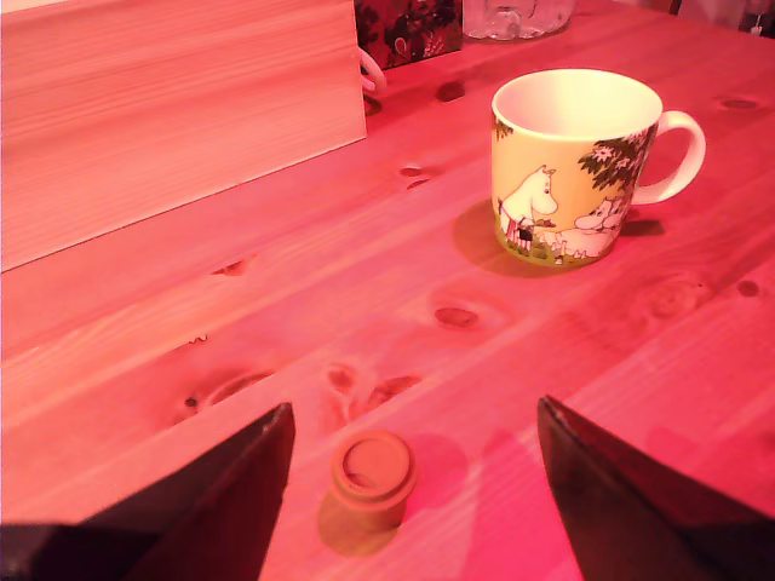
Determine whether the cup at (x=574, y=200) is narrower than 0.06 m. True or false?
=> False.
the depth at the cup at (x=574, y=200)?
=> About 0.270 m.
